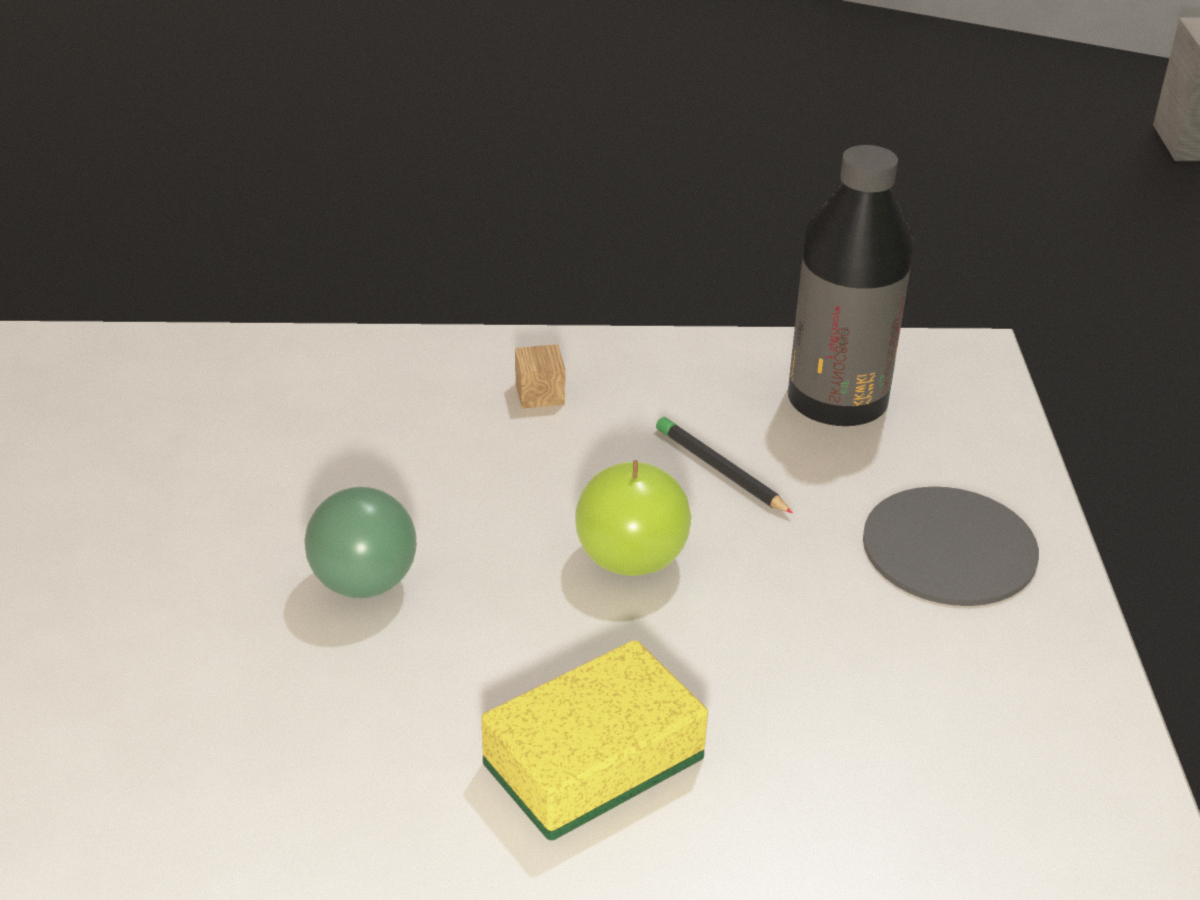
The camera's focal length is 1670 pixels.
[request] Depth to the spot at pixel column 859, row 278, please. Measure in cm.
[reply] 92.4
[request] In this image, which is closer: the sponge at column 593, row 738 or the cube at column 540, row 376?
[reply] sponge
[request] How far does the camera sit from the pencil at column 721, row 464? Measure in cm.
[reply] 94.3
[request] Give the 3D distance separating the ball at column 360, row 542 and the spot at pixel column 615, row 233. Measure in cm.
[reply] 179.0
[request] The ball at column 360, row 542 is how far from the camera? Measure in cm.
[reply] 82.3
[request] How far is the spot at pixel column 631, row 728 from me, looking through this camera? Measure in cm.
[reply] 74.7
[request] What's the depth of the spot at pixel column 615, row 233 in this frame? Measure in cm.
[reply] 256.7
